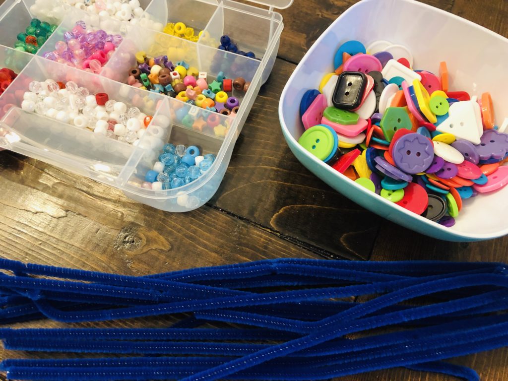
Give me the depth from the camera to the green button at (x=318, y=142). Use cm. Roughly 37 centimetres.
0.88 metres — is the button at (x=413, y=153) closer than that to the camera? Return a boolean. True
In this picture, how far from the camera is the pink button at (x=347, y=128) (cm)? Roughly 37 centimetres.
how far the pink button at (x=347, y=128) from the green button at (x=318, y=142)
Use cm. Roughly 2 centimetres.
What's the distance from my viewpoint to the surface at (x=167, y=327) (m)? Roughly 0.36 metres.
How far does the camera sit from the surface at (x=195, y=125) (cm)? Roughly 41 centimetres.
